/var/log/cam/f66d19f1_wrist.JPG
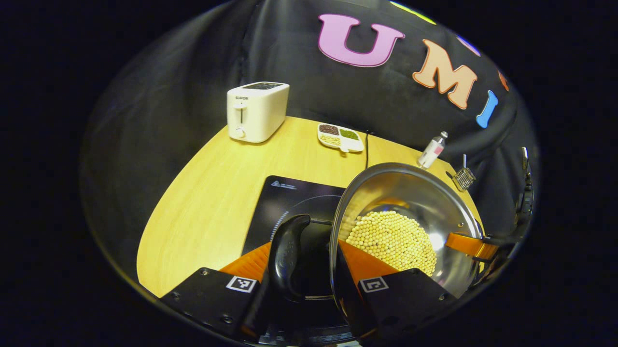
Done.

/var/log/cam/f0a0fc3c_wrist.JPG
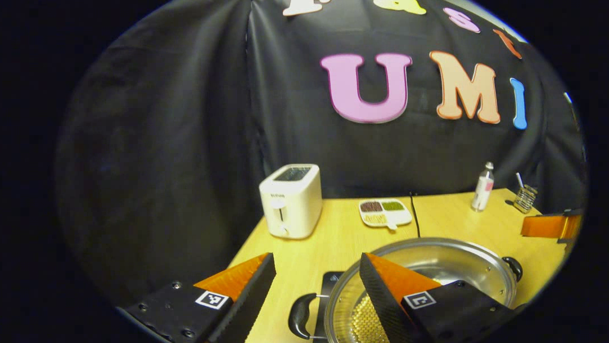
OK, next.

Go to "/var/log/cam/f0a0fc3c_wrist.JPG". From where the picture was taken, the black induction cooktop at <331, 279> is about 25 cm away.
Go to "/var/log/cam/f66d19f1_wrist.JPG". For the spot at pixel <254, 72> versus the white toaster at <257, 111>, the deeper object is the spot at pixel <254, 72>.
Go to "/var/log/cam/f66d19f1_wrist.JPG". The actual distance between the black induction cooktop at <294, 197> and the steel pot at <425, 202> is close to 22 cm.
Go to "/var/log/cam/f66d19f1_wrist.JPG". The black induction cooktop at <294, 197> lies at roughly 24 cm from the camera.
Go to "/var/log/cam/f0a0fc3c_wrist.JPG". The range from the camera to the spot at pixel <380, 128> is 57 cm.
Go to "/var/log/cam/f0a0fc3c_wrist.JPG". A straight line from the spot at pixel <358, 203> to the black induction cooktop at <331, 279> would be 36 cm long.
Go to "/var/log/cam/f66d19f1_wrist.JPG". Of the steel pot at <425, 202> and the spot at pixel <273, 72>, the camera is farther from the spot at pixel <273, 72>.
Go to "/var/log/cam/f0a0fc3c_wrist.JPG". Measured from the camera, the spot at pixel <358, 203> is 57 cm away.
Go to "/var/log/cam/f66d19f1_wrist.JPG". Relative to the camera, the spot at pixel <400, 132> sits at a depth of 56 cm.
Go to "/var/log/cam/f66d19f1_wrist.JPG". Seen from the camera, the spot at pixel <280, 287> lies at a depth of 7 cm.
